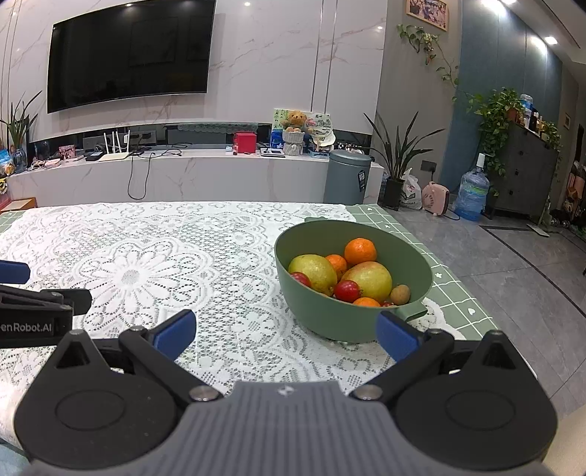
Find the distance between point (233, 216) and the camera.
0.59 m
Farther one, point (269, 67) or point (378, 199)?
Point (378, 199)
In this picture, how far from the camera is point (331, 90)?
1.76 m
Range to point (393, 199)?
1.97 m
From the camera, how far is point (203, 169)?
1.59 m
